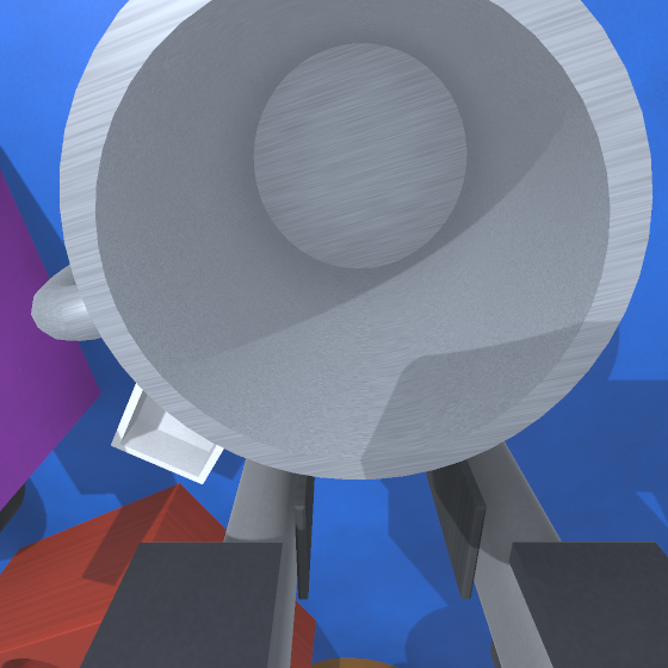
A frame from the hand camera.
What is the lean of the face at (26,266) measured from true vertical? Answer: approx. 0°
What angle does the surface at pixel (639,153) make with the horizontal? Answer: approx. 0°
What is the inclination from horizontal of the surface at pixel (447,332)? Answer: approx. 90°
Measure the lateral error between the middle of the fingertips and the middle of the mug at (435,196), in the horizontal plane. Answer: approx. 59 mm
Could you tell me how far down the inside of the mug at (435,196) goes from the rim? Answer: approx. 81 mm
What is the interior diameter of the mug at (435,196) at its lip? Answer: approx. 63 mm
